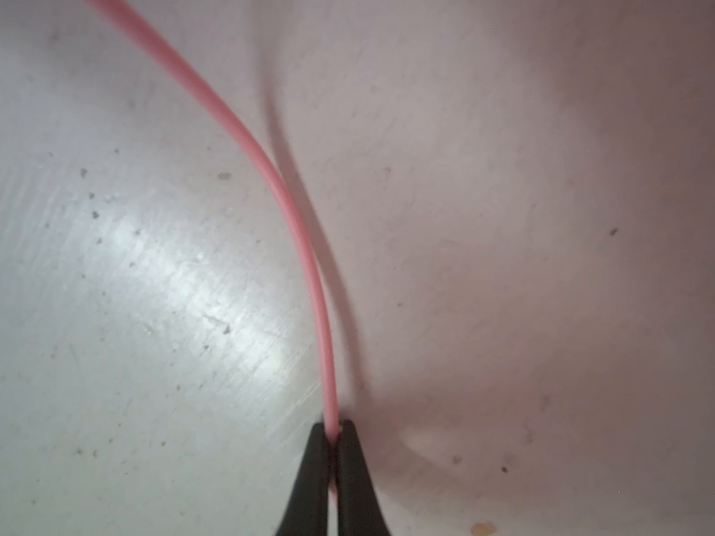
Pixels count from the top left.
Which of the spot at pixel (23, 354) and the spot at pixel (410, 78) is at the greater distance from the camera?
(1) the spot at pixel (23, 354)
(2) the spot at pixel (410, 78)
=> (1)
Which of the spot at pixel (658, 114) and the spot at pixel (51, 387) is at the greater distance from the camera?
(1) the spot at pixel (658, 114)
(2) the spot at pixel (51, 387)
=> (2)
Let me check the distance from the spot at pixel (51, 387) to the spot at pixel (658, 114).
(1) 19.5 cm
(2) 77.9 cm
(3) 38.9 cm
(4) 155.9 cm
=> (1)
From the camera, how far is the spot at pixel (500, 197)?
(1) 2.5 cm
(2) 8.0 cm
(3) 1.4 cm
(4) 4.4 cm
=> (2)
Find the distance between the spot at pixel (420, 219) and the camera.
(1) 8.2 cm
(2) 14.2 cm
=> (1)
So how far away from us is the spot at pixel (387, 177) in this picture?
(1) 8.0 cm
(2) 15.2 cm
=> (1)
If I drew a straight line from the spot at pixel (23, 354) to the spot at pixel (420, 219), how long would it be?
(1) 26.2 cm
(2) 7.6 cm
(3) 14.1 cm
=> (3)
